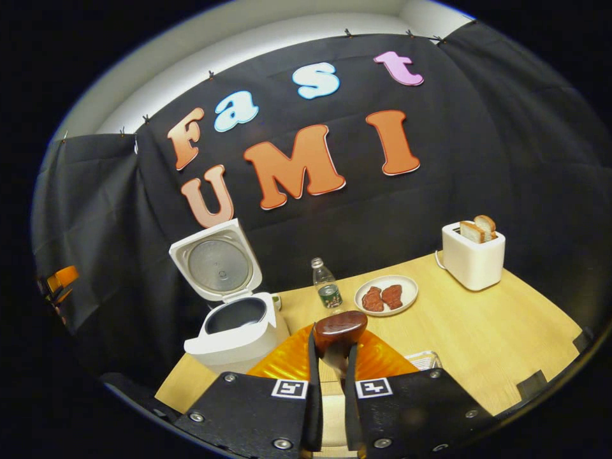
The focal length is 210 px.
Going straight from the dark wooden spoon at (338, 330) to the cooker at (237, 336) covers 31.6 cm.
The vector from the surface at (169, 208) to the surface at (225, 92) has a length of 68.6 cm.
For the dark wooden spoon at (338, 330) versus the cooker at (237, 336), closer to the camera is the dark wooden spoon.
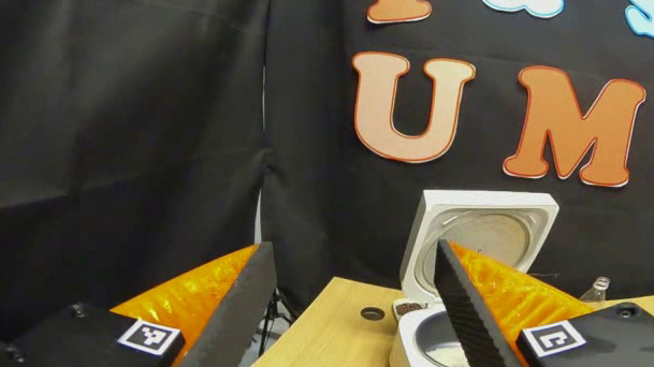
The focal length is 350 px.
Going straight from the surface at (442, 79) to the surface at (355, 102) covers 23.0 cm.
The vector from the surface at (437, 233) to the surface at (294, 120) has a length of 61.9 cm.
For the surface at (437, 233) versus the surface at (128, 188), closer to the camera is the surface at (437, 233).
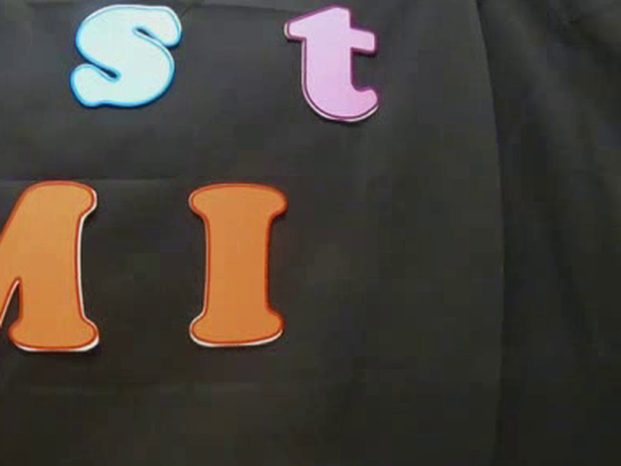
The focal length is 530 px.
Going straight from the surface at (171, 336) to the surface at (175, 245) covers 16.0 cm.
The vector from the surface at (439, 44) to the surface at (152, 423) has a length of 98.9 cm.
For the surface at (265, 12) versus the surface at (152, 423), closer to the camera is the surface at (152, 423).
